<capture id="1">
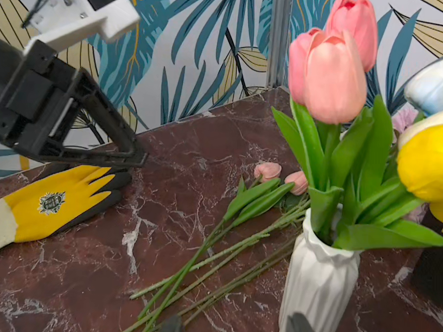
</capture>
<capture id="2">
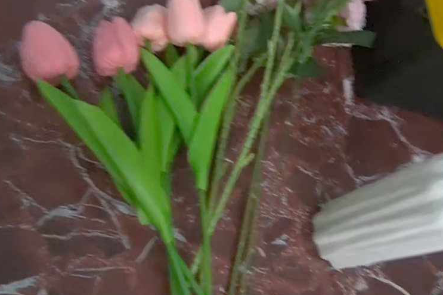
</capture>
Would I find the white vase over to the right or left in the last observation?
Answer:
Right
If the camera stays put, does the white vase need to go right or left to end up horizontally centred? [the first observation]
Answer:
Left
